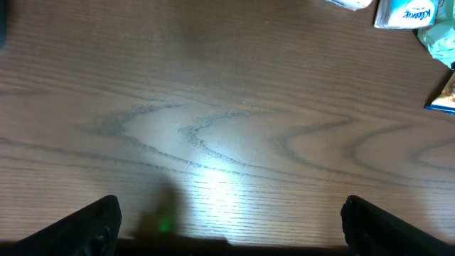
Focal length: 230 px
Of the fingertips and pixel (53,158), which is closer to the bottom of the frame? The fingertips.
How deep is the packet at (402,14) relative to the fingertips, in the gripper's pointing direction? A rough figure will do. 19 centimetres.
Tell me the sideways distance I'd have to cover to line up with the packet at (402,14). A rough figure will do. 18 centimetres right.
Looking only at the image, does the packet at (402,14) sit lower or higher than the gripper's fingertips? Higher.
